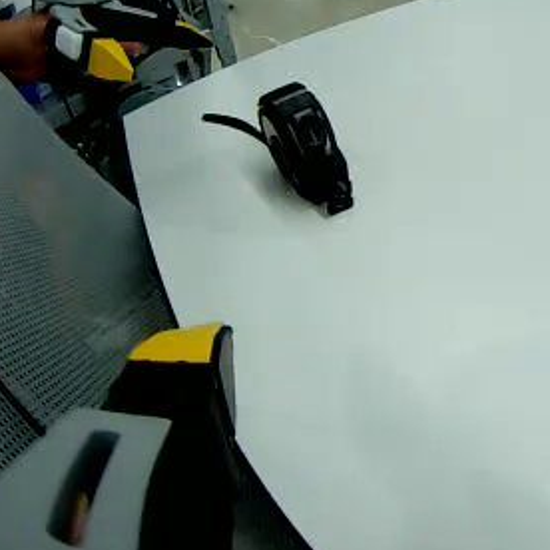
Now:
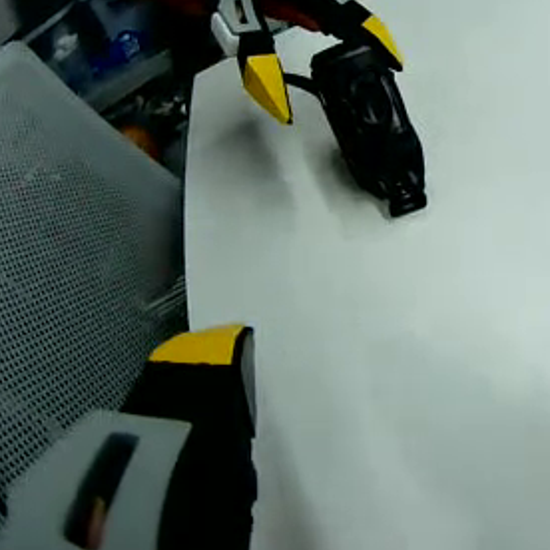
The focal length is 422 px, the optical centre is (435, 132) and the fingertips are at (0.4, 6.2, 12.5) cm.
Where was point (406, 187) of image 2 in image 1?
[338, 192]
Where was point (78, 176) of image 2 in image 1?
[48, 198]
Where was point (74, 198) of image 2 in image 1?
[45, 218]
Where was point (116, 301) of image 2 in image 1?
[83, 313]
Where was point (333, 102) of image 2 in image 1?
[279, 129]
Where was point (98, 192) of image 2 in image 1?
[64, 212]
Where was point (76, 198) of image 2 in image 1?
[47, 218]
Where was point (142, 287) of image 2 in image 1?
[105, 300]
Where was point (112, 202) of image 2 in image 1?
[76, 221]
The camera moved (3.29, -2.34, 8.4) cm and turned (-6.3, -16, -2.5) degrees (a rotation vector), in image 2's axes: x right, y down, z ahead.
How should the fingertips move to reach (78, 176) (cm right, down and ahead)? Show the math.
Match in image 1: (48, 198)
Lens distortion: noticeable, but triangulation still works here
Corrected for the turn = (48, 198) rotated by (6.3, 16, 2.5) degrees = (225, 132)
Parallax in x = 225 - 78 = 147 px
Pixels from centre = 225 - 435 = -210 px
Depth = (focal length · move right - pixels from centre · move ahead) / parallax = (422 · 3.29 - (-210) · 8.4) / 147 = (1388.38 - (-1764)) / 147 = 3152.38 / 147 = 21.4 cm
Right of the camera ≈ -24.8 cm
Down from the camera ≈ 3.0 cm
From the fingertips = (right, down, depth) - fingertips = (-24.8, 3.0, 21.4) - (0.4, 6.2, 12.5) = (-25.2, -3.2, 8.9) cm
Would the fingertips close on that exact spot? no
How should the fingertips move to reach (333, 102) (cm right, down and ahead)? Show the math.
Match in image 1: (279, 129)
Lens distortion: too large to triangulate
Estimated depth ≈ 25.2 cm
Right of the camera = (x - centre x) · depth / focal length = (333 - 435) · 25.2 / 422 = -6.1 cm
Down from the camera = (y - centre y) · depth / focal length = (102 - 132) · 25.2 / 422 = -1.8 cm
From the fingertips = (right, down, depth) - fingertips = (-6.1, -1.8, 25.2) - (0.4, 6.2, 12.5) = (-6.5, -8.0, 12.7) cm
Would the fingertips close on that exact spot? no
